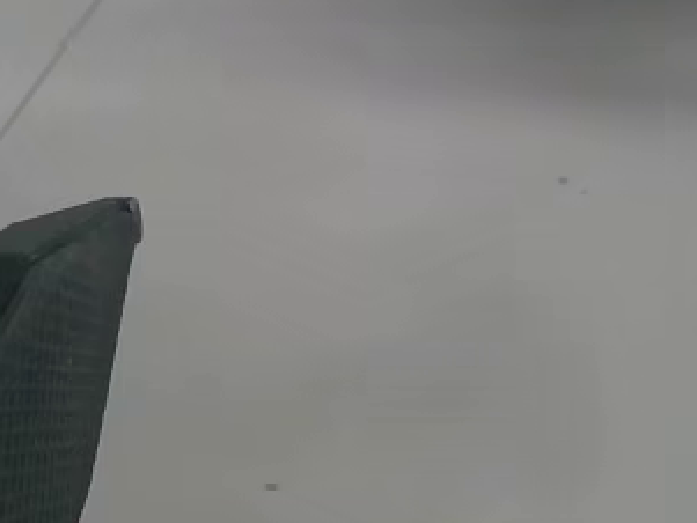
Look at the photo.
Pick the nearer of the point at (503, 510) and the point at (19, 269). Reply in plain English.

The point at (19, 269), I think.

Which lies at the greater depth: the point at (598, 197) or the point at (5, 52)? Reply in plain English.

The point at (5, 52) is further.

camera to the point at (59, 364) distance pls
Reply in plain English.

About 8.0 cm.

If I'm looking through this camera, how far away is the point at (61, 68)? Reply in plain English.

About 26.9 cm.

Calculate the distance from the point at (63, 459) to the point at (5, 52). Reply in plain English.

Somewhere around 23.1 cm.

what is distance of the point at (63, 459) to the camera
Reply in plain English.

Its depth is about 8.2 cm.

